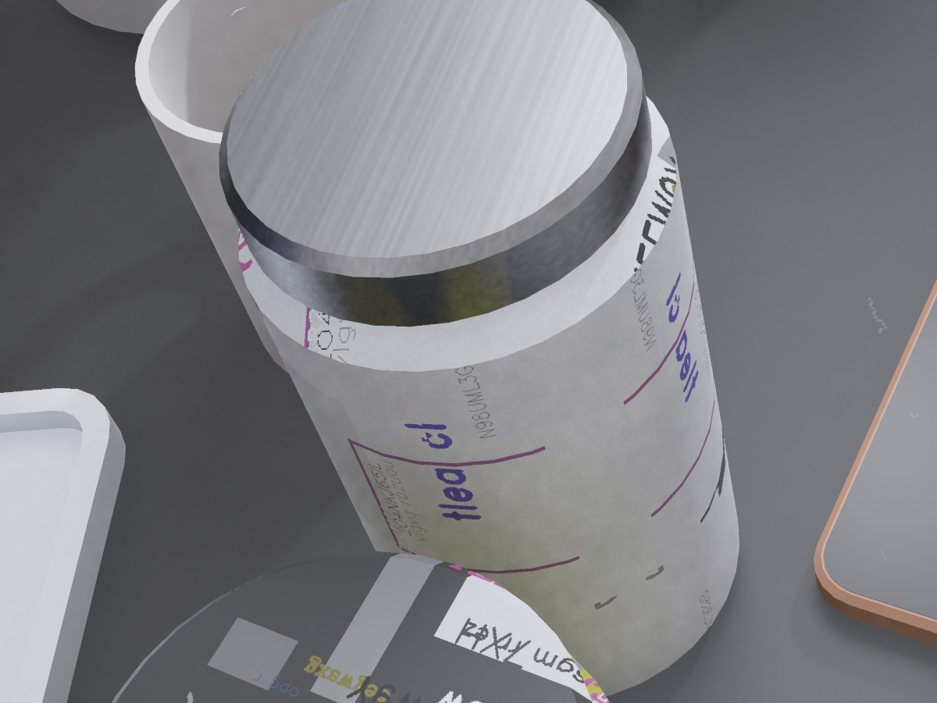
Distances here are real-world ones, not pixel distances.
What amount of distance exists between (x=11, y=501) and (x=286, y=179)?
0.178m

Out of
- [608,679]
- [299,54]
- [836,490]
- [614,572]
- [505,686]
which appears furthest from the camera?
[836,490]

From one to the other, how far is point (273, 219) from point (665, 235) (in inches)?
2.37

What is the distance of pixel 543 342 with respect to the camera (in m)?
0.244

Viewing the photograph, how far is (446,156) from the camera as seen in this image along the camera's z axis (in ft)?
0.800

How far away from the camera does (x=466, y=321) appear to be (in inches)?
9.58

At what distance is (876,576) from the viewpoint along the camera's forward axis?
12.83 inches

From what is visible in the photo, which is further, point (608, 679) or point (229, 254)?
point (229, 254)

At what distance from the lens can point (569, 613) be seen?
0.300 m

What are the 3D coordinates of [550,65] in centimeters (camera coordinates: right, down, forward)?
(1.3, -4.4, 25.1)

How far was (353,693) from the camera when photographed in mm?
235

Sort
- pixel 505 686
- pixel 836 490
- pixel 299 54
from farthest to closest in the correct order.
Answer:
pixel 836 490 > pixel 299 54 > pixel 505 686

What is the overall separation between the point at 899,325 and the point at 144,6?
24.4 cm

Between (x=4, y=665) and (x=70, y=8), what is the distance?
0.229 metres

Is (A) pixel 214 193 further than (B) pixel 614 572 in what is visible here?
Yes

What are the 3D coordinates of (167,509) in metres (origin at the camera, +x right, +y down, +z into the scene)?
(-0.070, 0.037, 0.386)

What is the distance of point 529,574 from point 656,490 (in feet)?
0.088

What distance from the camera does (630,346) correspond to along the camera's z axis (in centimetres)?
25.7

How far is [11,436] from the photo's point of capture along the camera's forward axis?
0.407m

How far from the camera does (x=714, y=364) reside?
14.87 inches

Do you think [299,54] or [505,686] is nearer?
[505,686]

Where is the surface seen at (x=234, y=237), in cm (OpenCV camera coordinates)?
(-5.1, -2.5, 36.2)

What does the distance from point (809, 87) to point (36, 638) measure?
9.24 inches
